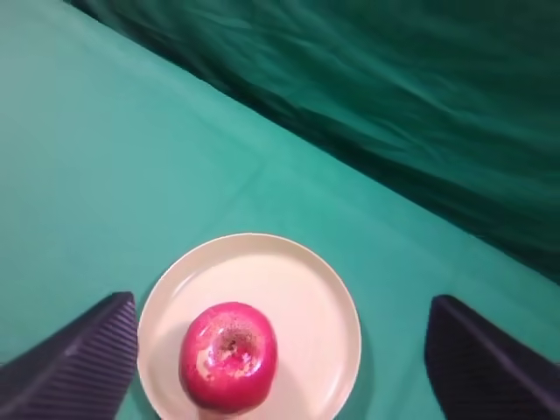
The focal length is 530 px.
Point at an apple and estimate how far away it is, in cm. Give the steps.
Location: (229, 355)
Opposite edges: (179, 358), (277, 358)
Span in pixels = 277 - 179 = 98 px
Actual span: about 5.6 cm
Distance from the camera = focal length * actual span / span in pixels = 530 * 5.6 / 98 = 30.3 cm
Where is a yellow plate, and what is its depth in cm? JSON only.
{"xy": [306, 289], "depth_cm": 38.1}
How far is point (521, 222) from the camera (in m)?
0.394
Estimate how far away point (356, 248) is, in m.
0.406
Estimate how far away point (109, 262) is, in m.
0.387
